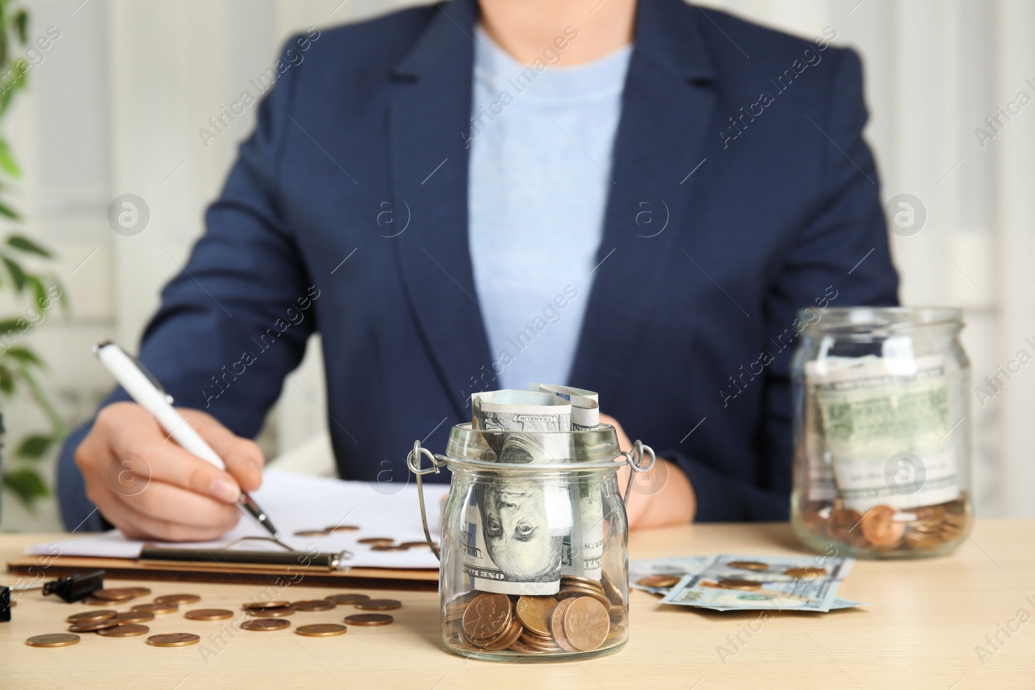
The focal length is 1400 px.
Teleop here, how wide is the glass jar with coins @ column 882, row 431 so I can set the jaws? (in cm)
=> roughly 8.2 centimeters
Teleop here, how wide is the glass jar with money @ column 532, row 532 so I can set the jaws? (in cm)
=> roughly 7.2 centimeters
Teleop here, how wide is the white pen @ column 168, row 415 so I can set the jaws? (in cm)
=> roughly 1.0 centimeters
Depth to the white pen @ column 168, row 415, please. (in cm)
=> Estimated at 69.4 centimeters.
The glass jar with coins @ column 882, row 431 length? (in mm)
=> Probably 118 millimeters.
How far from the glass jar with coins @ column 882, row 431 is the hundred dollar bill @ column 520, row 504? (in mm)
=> Estimated: 224 millimeters.
